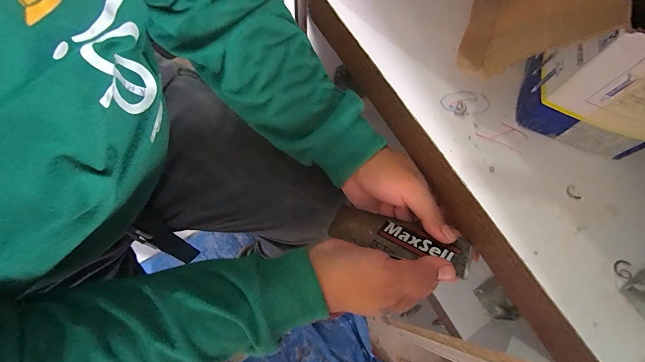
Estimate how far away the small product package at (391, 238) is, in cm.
30.7
